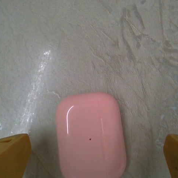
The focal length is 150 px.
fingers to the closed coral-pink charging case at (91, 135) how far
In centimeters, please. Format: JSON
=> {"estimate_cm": 0.5}
